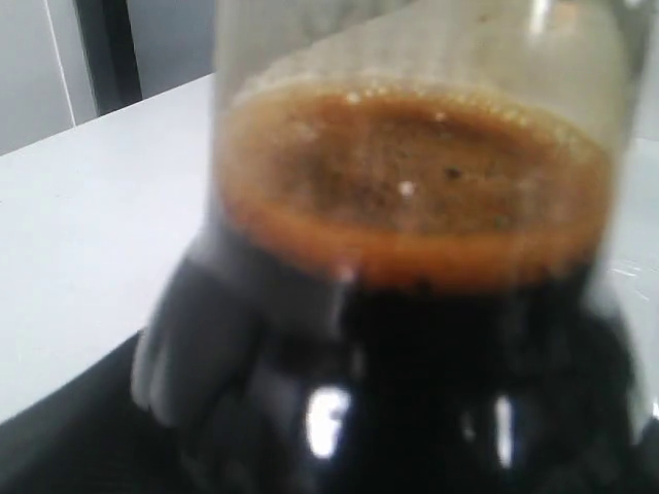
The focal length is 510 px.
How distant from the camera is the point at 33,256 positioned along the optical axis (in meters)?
0.35

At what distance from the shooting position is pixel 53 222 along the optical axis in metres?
0.38

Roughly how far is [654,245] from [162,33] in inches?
36.02

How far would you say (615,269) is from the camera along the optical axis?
13.53 inches

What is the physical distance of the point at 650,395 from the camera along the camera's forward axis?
0.26 meters

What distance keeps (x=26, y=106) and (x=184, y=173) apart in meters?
0.58

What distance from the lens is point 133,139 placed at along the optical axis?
1.644 feet

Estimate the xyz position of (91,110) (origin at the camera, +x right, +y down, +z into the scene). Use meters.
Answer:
(-0.435, -0.209, 0.940)

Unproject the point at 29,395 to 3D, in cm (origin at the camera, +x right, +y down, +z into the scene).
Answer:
(-14.8, 8.5, 25.4)

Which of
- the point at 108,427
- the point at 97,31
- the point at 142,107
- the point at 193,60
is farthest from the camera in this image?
the point at 193,60

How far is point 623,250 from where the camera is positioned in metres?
0.36

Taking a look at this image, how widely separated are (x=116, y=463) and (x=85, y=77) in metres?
0.96

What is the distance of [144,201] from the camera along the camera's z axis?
1.331ft

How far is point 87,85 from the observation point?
36.17 inches

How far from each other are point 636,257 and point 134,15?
0.91 meters

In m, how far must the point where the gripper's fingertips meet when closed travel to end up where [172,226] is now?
0.28

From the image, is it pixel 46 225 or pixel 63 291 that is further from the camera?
pixel 46 225

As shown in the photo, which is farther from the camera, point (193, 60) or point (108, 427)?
point (193, 60)

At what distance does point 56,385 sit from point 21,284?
0.09m

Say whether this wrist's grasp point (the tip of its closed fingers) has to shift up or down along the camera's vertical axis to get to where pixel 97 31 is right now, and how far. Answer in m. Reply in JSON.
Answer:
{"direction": "up", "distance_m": 0.371}

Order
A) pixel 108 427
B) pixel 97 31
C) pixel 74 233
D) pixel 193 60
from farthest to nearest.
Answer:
pixel 193 60, pixel 97 31, pixel 74 233, pixel 108 427

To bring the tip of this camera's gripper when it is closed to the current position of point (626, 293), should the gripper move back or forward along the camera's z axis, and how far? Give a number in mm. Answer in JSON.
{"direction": "forward", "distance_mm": 205}

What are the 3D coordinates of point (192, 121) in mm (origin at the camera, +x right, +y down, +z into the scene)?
(-145, -109, 543)

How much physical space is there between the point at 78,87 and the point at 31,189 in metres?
0.57

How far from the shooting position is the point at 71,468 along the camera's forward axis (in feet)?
0.24

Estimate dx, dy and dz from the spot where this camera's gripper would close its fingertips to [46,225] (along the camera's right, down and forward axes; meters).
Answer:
(-0.207, -0.031, 0.255)

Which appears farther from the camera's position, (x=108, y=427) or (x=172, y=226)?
(x=172, y=226)
